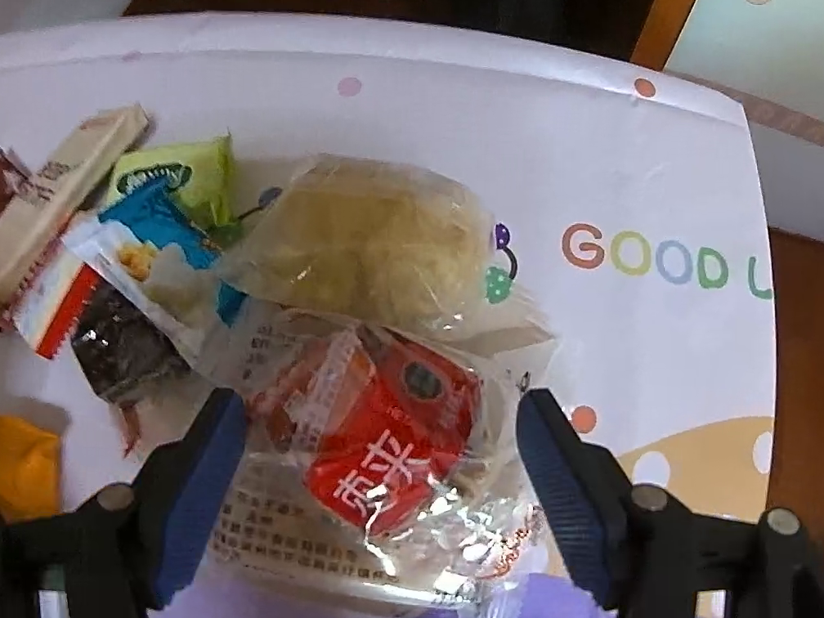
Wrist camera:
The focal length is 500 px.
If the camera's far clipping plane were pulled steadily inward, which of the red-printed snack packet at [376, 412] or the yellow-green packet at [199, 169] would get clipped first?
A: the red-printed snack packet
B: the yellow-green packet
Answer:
B
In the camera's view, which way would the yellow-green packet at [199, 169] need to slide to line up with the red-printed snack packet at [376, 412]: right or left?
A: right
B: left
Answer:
A
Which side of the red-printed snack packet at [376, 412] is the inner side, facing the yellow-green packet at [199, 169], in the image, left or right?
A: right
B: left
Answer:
B
